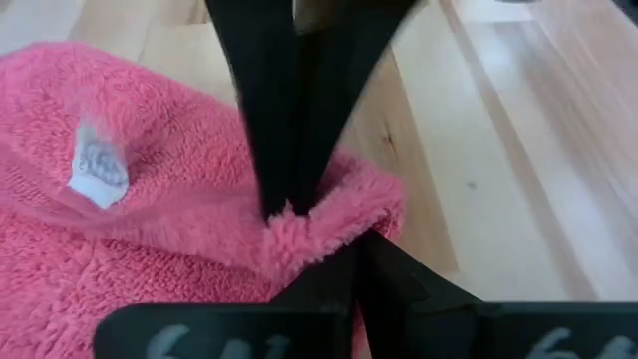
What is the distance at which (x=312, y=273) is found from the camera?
0.070 metres

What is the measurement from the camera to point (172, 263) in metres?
0.105

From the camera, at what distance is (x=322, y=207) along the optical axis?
94 millimetres

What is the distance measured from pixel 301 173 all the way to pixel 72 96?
11.1cm

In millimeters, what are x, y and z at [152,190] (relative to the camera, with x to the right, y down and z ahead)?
(-62, 3, 118)

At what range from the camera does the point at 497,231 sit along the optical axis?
112 mm

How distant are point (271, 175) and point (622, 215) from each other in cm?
12.5

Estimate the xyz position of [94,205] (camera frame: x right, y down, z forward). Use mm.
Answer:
(-80, 8, 113)

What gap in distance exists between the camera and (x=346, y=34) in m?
0.066

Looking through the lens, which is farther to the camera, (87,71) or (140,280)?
(87,71)

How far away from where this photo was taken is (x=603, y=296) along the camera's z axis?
0.329 feet

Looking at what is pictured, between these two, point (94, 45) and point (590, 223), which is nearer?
point (590, 223)

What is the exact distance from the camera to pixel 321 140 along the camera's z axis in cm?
7.8

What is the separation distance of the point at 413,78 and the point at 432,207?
0.224ft

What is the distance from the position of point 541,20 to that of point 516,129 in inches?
3.33

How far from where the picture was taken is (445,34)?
16.9 cm

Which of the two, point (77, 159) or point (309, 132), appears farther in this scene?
point (77, 159)
